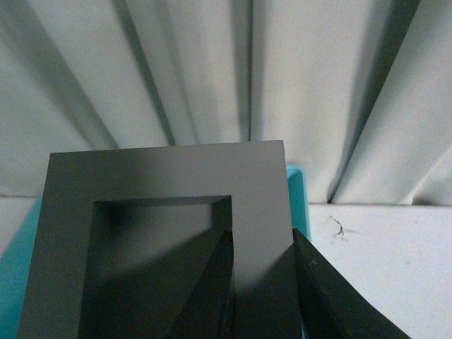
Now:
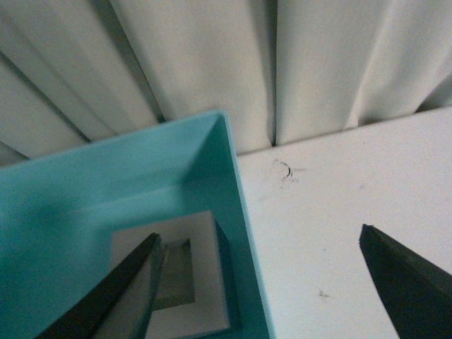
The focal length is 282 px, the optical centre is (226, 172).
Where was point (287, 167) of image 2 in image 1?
[340, 226]
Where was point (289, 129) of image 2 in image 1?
[349, 192]
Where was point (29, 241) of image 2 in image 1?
hidden
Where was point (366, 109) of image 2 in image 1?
[424, 192]
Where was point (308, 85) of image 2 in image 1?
[380, 164]
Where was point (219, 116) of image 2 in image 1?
[297, 172]
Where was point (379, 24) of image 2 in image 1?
out of view
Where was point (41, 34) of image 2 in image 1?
[194, 88]
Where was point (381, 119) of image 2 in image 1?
[436, 203]
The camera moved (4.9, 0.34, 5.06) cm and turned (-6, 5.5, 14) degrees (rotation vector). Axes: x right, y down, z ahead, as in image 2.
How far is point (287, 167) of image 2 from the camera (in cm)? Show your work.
In image 1: (340, 226)
Lens distortion: small
With the camera's turn undone = (340, 226) rotated by (6, -5.5, -14) degrees = (315, 170)
Disparity in x = 315 - 287 = 28 px
Pixels from centre = 315 - 226 = 89 px
Depth = (focal length · move right - pixels from centre · move ahead) / disparity = (282 · 4.9 - 89 · 5.06) / 28 = (1381.8 - 450.34) / 28 = 931.46 / 28 = 33.3 cm
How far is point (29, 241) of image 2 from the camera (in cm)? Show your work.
In image 1: hidden, so can't triangulate
Depth ≈ 36.0 cm
